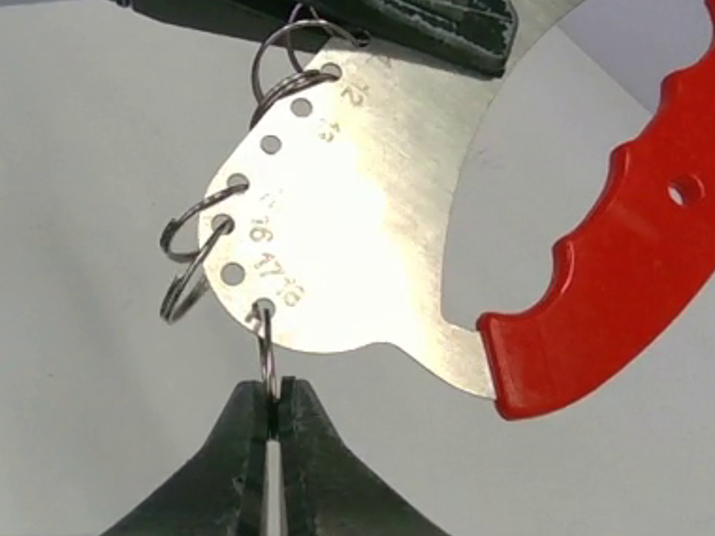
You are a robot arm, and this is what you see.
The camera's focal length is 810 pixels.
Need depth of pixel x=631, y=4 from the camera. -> Roughly 805 mm from the viewpoint.
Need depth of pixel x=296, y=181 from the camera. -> Roughly 169 mm from the viewpoint.
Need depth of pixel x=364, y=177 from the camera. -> Roughly 170 mm from the viewpoint.
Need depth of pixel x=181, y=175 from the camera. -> Roughly 570 mm from the viewpoint.
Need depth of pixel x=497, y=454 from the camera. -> Roughly 497 mm from the viewpoint.
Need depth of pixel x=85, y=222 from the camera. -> Roughly 517 mm from the viewpoint.
